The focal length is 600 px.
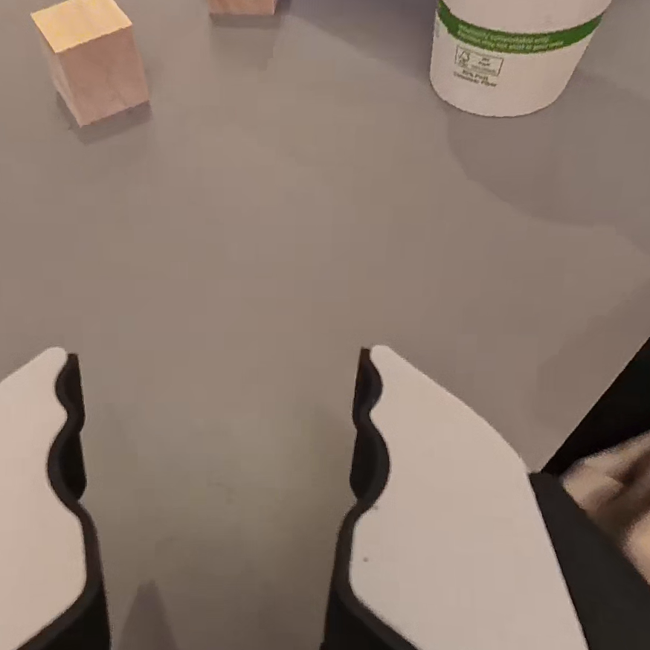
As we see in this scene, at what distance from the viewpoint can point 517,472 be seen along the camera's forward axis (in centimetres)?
9.4

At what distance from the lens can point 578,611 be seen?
0.07 metres

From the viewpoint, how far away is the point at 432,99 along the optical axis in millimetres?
314

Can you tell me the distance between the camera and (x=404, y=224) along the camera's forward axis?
26.5cm

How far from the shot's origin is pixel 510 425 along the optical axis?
21.1cm

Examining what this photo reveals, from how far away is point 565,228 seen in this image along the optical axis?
26.6 centimetres

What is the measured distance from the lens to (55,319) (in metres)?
0.23

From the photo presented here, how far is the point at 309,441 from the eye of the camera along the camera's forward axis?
0.20 meters

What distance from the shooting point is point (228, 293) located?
0.789 feet

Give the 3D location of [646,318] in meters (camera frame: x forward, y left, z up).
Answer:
(0.240, -0.112, -0.001)

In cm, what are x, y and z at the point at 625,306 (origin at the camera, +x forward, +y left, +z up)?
(24.4, -10.6, 0.3)
